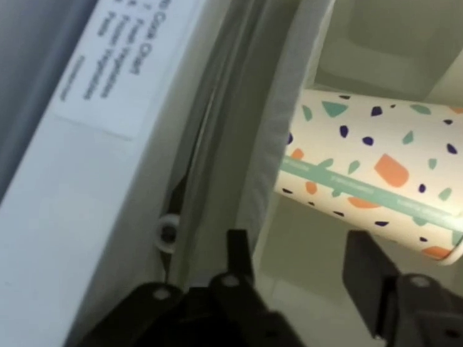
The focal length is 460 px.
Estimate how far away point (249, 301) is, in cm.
11.3
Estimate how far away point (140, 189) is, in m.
0.121
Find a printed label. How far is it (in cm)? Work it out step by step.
Location: (135, 32)
Endpoints: (86, 27), (172, 63)
Size in the image = √((172 - 86)² + (63 - 27)²) = 93 px
Actual size ≈ 2.6 cm
Depth = focal length · actual size / size in the image = 460 · 2.6 / 93 = 12.9 cm
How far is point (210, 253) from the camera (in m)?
0.166
